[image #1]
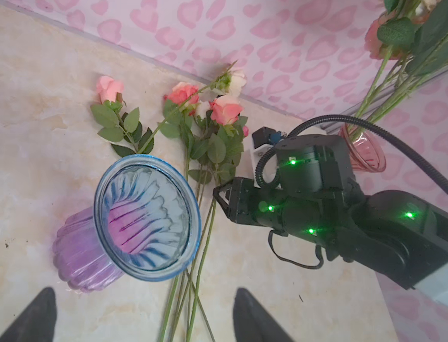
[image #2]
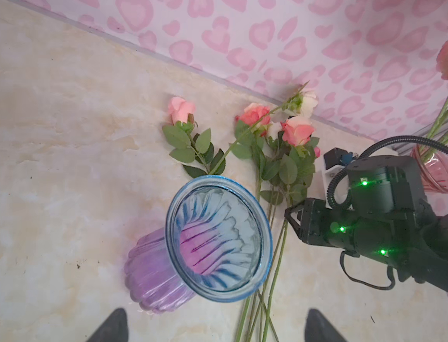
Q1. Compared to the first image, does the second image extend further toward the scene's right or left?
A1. Left

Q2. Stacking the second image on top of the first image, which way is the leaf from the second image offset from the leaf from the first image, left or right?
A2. Right

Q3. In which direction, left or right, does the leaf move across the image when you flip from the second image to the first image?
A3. Left

